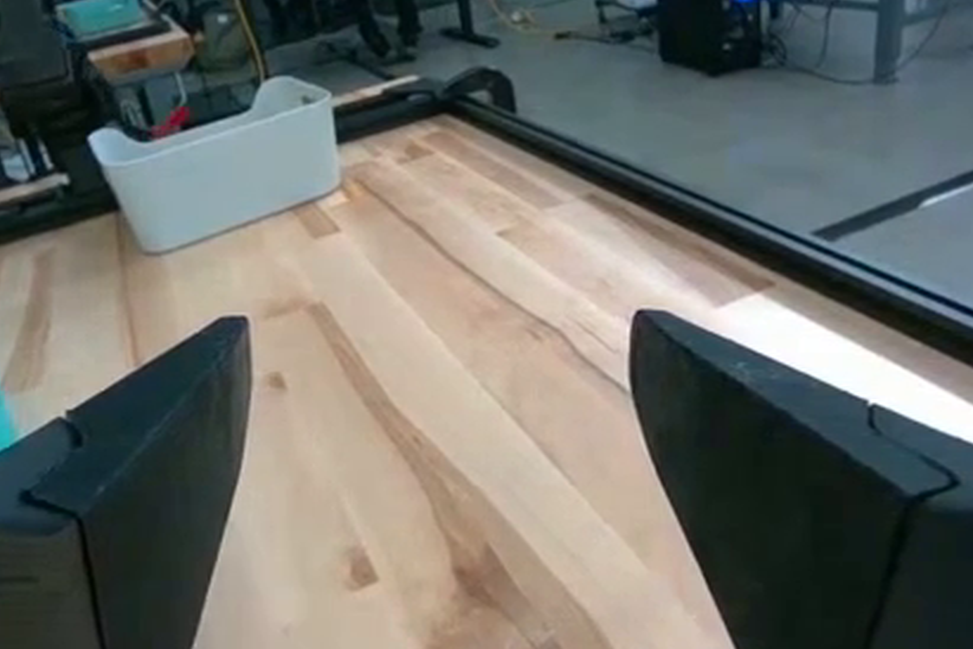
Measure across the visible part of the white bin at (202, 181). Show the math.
Actual size ≈ 17.7 cm
Edges: (117, 195), (333, 130)
Apparent size = √((333 − 117)² + (195 − 130)²) = 226 px
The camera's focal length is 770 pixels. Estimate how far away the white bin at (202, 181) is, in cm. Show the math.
Depth = focal length × actual size / apparent size = 770 × 17.7 / 226 = 60.3 cm
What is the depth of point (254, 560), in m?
0.313
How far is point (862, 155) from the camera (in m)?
2.438
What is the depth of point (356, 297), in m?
0.496
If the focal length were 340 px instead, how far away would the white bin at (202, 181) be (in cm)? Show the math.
Depth = focal length × actual size / apparent size = 340 × 17.7 / 226 = 26.6 cm
